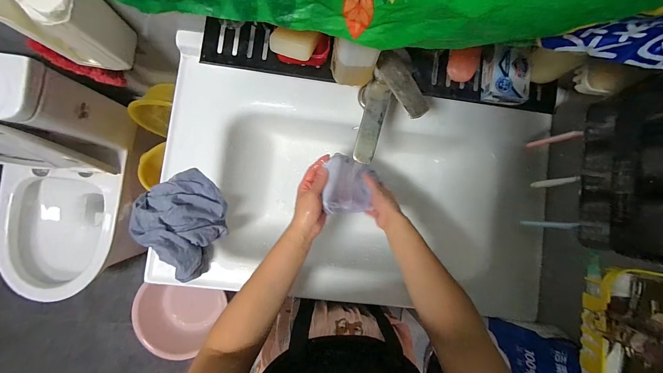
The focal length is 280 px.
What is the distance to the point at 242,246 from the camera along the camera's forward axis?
2.152 feet

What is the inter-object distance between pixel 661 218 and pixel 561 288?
1.036ft

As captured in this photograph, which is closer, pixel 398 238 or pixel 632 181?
pixel 632 181

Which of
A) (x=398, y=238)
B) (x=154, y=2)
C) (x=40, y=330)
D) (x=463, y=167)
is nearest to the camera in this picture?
(x=154, y=2)

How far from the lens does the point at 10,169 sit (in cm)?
89.2

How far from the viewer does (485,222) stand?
0.633m

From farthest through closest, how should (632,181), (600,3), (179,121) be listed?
(179,121) → (632,181) → (600,3)

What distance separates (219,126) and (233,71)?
0.129 metres

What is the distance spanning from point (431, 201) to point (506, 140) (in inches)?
8.86

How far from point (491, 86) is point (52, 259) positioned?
142.8cm

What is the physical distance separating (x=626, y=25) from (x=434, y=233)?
57.3 cm

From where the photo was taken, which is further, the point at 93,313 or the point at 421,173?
the point at 93,313

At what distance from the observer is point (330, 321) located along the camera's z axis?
504 millimetres

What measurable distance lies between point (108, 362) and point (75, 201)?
0.754 meters

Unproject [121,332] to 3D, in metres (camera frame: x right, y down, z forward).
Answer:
(-0.947, 0.657, 1.271)

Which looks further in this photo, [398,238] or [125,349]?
[125,349]

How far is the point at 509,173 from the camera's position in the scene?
2.016 feet

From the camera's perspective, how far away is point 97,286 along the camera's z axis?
49.83 inches

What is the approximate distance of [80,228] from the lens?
42.61 inches

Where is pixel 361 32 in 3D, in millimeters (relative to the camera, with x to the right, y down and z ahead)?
(26, -136, 248)

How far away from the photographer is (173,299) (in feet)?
4.142

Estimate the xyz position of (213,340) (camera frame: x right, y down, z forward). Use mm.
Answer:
(-158, 208, 379)

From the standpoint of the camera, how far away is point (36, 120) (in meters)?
0.648
